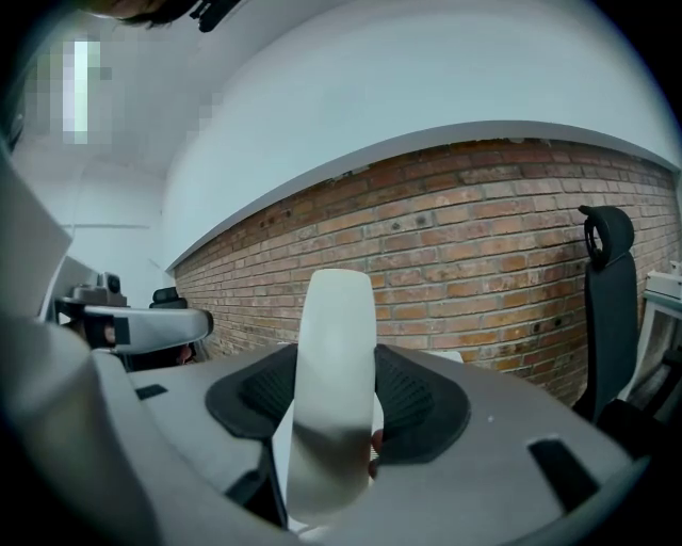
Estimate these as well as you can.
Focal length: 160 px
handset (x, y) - (x=334, y=372)
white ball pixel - No white ball visible.
